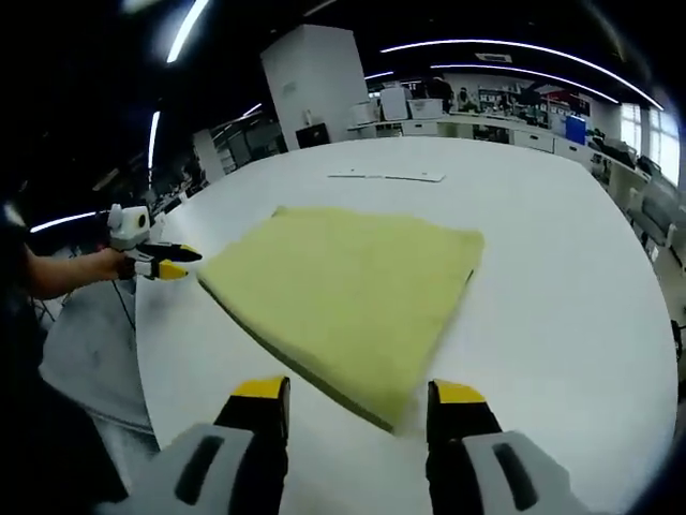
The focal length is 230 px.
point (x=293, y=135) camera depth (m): 2.710
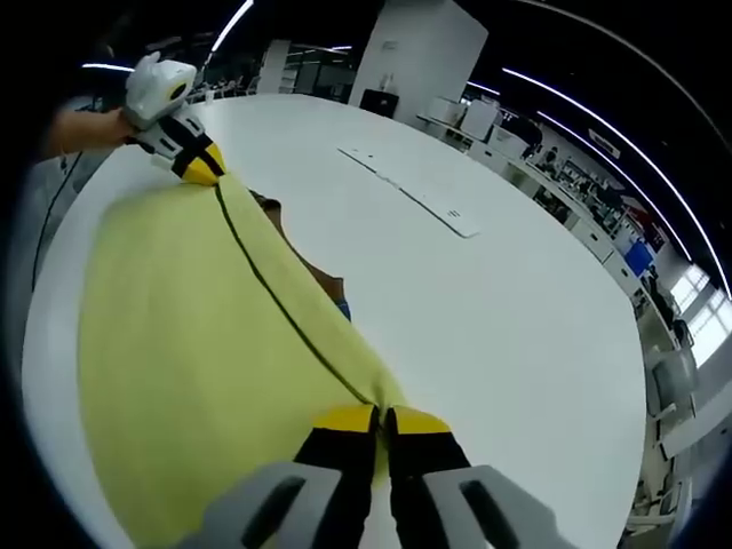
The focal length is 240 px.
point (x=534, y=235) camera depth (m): 0.400
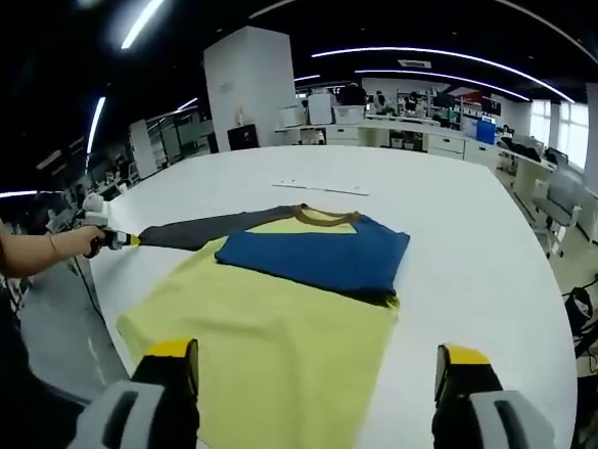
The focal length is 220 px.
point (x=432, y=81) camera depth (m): 4.408
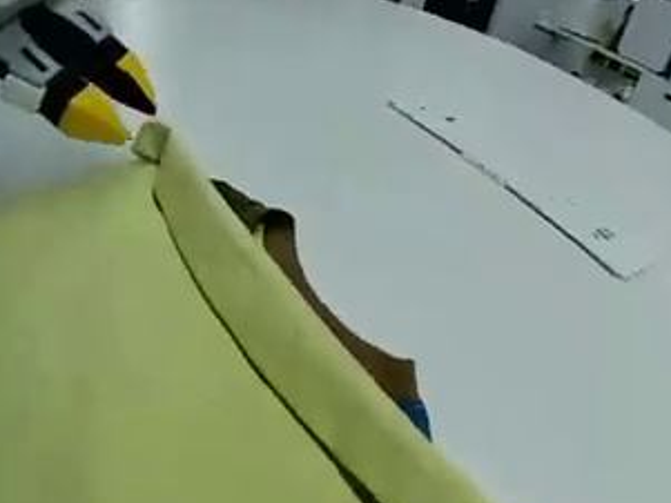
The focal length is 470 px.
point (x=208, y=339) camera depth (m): 0.190
